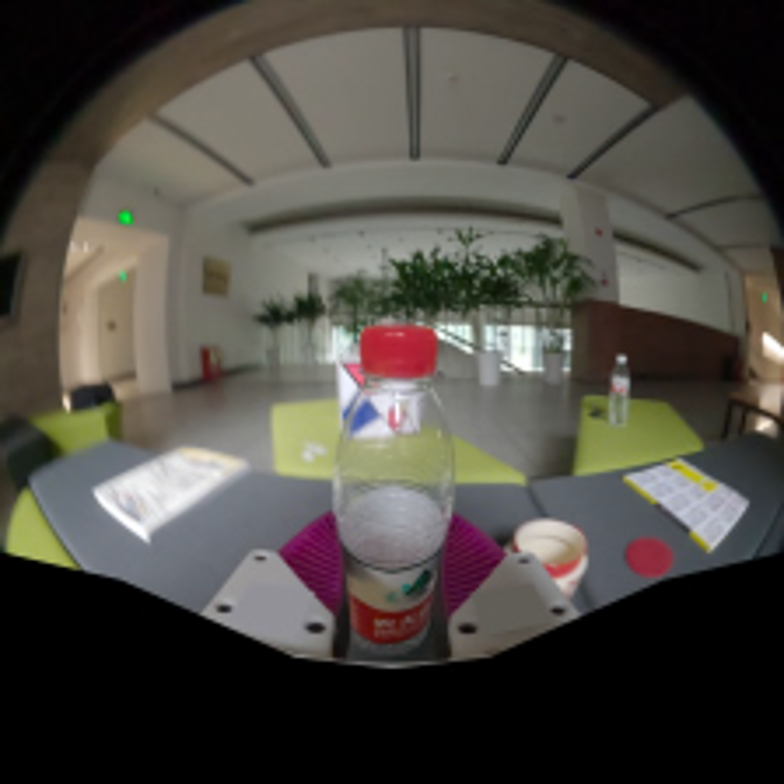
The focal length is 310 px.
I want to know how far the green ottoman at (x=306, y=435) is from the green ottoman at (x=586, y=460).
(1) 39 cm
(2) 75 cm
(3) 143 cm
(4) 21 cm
2

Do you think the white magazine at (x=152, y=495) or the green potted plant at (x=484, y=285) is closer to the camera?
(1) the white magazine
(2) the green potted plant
1

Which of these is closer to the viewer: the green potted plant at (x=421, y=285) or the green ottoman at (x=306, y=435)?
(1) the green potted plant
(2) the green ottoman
2

